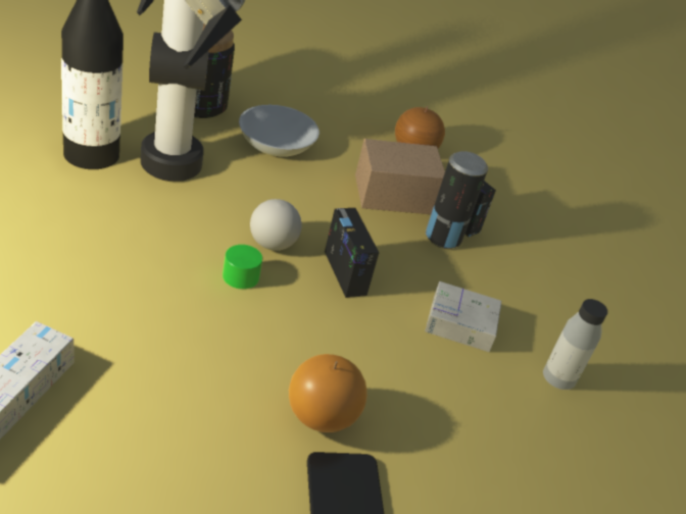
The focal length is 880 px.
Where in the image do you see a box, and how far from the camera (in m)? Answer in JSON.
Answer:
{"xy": [463, 316], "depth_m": 1.076}

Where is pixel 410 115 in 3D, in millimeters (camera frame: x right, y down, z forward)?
(105, -219, 1352)

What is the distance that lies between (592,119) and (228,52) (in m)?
0.70

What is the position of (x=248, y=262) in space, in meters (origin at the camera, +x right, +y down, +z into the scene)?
(-0.115, 0.007, 1.068)

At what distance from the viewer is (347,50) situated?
63.98 inches

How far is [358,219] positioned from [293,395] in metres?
0.29

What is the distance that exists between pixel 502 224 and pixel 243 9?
71.0 cm

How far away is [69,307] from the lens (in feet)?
3.29

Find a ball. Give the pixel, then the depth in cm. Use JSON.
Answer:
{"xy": [276, 224], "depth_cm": 110.3}

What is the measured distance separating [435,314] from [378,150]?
299 millimetres

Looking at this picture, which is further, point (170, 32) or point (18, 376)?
point (170, 32)

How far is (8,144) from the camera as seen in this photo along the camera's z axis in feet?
3.98

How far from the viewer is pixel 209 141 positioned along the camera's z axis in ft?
4.30

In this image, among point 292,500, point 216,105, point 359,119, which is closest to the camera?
point 292,500

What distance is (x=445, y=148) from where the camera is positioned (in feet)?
4.68

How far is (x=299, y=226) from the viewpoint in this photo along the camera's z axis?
1.12 m

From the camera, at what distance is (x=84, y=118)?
3.778ft

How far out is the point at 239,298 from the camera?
3.502ft

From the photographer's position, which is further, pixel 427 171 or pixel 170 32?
pixel 427 171
